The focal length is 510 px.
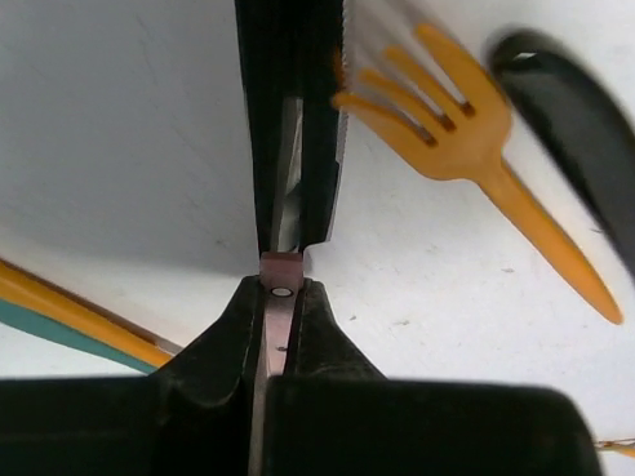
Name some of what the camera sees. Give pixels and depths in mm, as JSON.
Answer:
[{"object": "black knife", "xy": [599, 178], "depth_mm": 127}, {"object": "orange fork", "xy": [444, 133], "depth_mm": 112}]

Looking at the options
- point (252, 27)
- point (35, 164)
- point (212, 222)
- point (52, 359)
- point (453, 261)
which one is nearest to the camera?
point (252, 27)

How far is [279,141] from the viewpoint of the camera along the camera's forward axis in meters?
0.110

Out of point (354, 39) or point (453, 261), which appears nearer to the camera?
point (354, 39)

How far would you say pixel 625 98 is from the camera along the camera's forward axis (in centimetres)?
10.9

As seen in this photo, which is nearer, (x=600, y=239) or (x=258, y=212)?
(x=258, y=212)

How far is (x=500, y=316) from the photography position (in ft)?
0.640

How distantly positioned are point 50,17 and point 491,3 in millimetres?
76

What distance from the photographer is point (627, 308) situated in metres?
0.197

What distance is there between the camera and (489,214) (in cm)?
14.1

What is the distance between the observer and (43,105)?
99mm

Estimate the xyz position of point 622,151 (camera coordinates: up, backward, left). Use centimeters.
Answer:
(2.0, -12.0, -7.2)

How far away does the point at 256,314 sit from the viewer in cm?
11.1

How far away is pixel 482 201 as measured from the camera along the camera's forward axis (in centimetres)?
13.5

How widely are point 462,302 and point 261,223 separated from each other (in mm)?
88

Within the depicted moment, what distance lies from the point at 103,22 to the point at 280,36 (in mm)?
31

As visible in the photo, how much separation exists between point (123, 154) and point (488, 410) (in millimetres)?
101

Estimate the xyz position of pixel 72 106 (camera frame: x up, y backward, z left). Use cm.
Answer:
(2.7, -10.0, 4.9)
